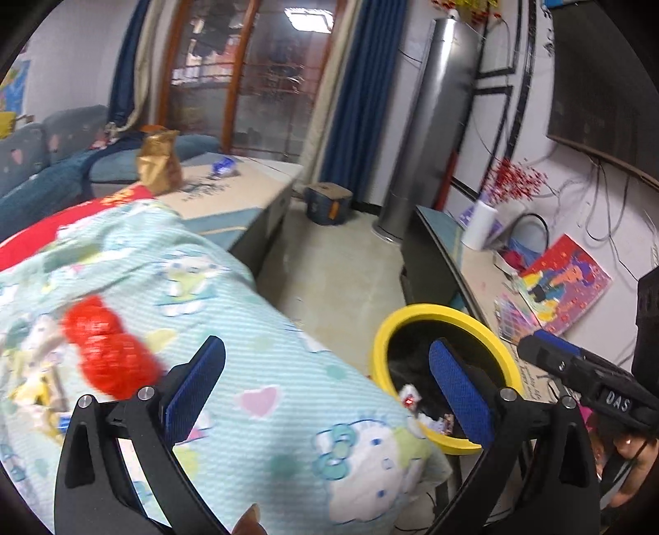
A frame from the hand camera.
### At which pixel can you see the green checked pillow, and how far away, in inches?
Not in this picture.

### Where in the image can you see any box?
(328, 202)

